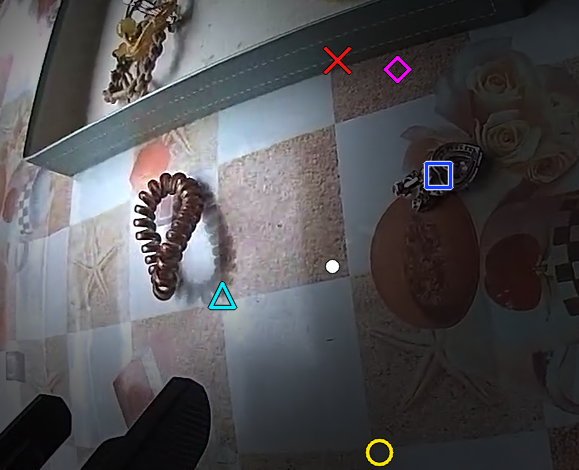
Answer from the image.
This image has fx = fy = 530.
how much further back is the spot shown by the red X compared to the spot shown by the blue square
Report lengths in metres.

roughly 0.037 m

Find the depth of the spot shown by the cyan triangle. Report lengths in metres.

roughly 0.233 m

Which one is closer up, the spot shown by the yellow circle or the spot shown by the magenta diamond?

the spot shown by the yellow circle

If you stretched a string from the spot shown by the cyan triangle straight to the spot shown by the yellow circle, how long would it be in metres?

roughly 0.097 m

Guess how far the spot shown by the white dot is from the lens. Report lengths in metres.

roughly 0.206 m

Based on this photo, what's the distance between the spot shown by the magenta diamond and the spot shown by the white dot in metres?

roughly 0.087 m

